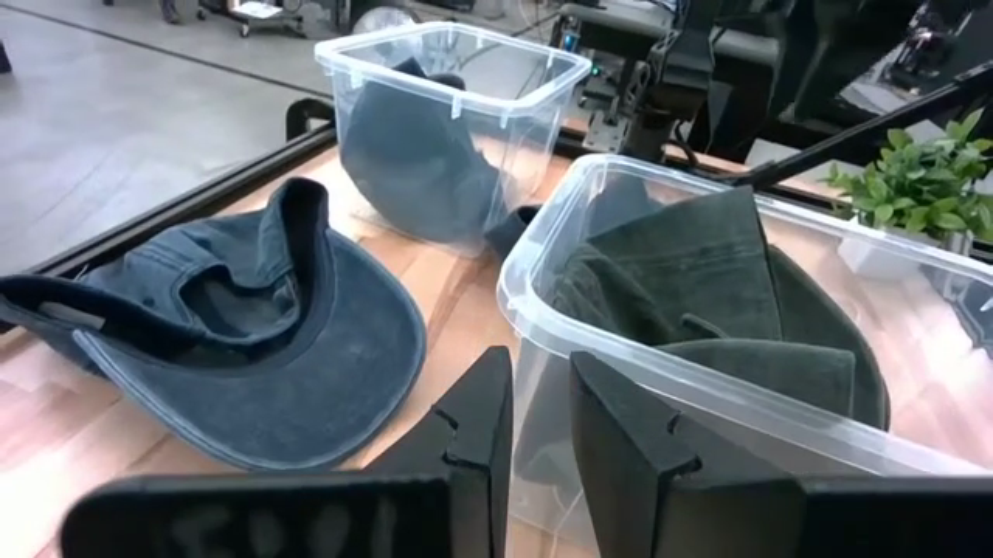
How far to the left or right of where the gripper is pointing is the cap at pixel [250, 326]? 18.3 cm to the left
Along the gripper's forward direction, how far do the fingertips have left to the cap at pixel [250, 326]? 21.7 cm
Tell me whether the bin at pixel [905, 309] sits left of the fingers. Nope
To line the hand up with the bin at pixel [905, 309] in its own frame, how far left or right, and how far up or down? 24.0 cm to the right / 6.4 cm down
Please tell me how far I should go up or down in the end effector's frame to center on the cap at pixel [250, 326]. 8.9 cm down
